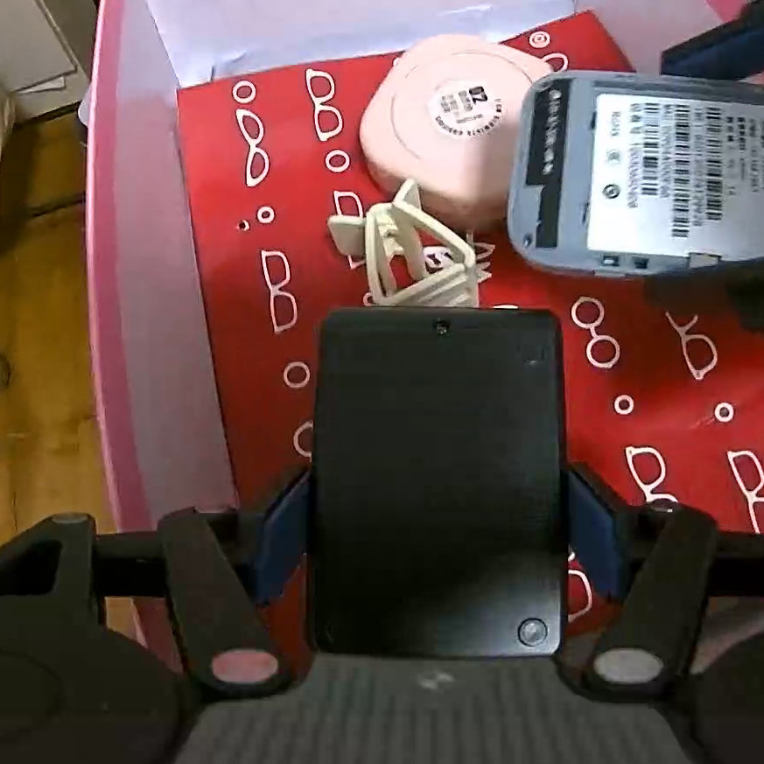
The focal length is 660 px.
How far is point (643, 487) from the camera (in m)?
0.20
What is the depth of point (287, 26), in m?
0.26
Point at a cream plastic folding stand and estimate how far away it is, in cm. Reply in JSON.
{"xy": [414, 252], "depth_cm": 20.5}
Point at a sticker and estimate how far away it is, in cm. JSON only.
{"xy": [453, 124], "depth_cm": 23.4}
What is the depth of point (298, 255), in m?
0.25
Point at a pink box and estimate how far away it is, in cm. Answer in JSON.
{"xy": [108, 221], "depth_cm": 14.9}
